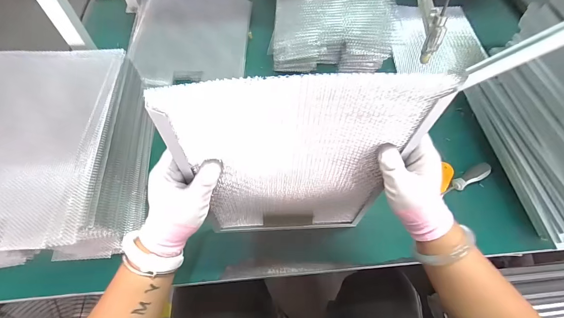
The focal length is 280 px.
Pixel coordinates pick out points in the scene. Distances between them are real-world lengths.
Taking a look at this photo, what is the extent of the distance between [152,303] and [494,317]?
388mm

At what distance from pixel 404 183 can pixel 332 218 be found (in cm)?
20.1

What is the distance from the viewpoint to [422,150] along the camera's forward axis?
11.83 inches

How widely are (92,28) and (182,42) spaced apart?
1.228ft

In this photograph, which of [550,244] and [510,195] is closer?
[550,244]

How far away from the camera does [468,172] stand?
0.590 metres

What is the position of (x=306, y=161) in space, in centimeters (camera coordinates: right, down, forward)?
(3.0, 0.3, 33.6)

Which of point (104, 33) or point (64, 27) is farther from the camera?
point (104, 33)

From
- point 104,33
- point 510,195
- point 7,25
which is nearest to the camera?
point 510,195

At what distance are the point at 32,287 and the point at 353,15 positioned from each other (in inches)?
32.38

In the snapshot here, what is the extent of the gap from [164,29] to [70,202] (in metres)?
0.500

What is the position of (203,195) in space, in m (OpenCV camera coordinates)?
(-0.085, 0.040, 0.305)

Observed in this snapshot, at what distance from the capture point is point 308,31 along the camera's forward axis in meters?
0.591

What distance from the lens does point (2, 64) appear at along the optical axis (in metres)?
0.465

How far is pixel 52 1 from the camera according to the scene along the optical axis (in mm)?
466

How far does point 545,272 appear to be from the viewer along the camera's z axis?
730 millimetres

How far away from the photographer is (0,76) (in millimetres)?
449

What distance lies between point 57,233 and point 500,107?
725 millimetres

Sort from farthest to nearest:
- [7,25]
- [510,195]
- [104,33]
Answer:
[7,25], [104,33], [510,195]

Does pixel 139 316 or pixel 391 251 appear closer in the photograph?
pixel 139 316

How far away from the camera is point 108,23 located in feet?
2.861

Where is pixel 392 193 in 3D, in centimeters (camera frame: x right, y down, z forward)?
(12.4, 3.9, 31.4)

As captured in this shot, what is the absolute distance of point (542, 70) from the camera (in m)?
0.435
